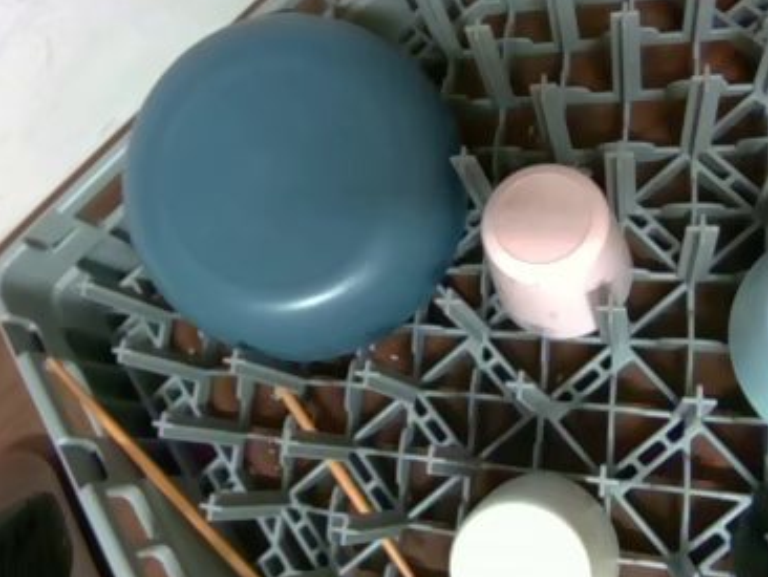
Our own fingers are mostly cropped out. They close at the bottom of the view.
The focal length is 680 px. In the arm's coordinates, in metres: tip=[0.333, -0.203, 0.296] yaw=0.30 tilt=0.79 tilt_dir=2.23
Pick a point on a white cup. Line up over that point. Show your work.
White cup: pixel (536, 542)
Spot straight below the gripper: (558, 522)
Offset right in the picture ~ -0.009 m
Offset up in the picture ~ -0.008 m
Picture right, in the arm's axes = (cos(yaw), sin(yaw)) = (cos(0.30), sin(0.30)) = (0.955, 0.296)
Picture up, in the arm's axes = (-sin(yaw), cos(yaw)) = (-0.296, 0.955)
Move = offset right * picture right + offset up * picture up = -0.009 * (0.955, 0.296) + (-0.008) * (-0.296, 0.955) = (-0.006, -0.010) m
Target = tip + move = (0.333, -0.203) + (-0.006, -0.010) = (0.327, -0.213) m
Distance to move = sqrt((-0.006)**2 + (-0.010)**2) = 0.012 m
Lined up to begin with (within 0.02 m)? 0.012 < 0.02, so yes
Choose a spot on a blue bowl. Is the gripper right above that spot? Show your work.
Blue bowl: pixel (294, 194)
Spot straight below the gripper: (558, 522)
Offset right in the picture ~ -0.122 m
Offset up in the picture ~ 0.159 m
Picture right, in the arm's axes = (cos(yaw), sin(yaw)) = (cos(0.30), sin(0.30)) = (0.955, 0.296)
Picture up, in the arm's axes = (-sin(yaw), cos(yaw)) = (-0.296, 0.955)
Move = offset right * picture right + offset up * picture up = -0.122 * (0.955, 0.296) + 0.159 * (-0.296, 0.955) = (-0.164, 0.116) m
Target = tip + move = (0.333, -0.203) + (-0.164, 0.116) = (0.169, -0.087) m
Distance to move = sqrt((-0.164)**2 + 0.116**2) = 0.201 m
Lined up (within 0.02 m)? 0.201 >= 0.02, so no
